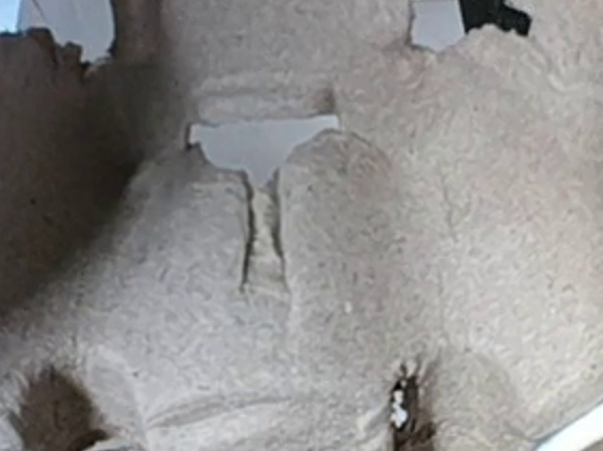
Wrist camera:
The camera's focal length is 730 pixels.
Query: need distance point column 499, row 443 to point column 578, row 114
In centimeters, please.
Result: 4.0 cm
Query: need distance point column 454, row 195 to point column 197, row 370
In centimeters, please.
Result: 3.7 cm
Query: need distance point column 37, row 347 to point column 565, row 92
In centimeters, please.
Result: 6.7 cm
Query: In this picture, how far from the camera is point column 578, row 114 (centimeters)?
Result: 7.3 cm
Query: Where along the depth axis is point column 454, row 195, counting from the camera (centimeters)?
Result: 8.8 cm
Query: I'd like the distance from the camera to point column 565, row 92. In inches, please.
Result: 2.9 in
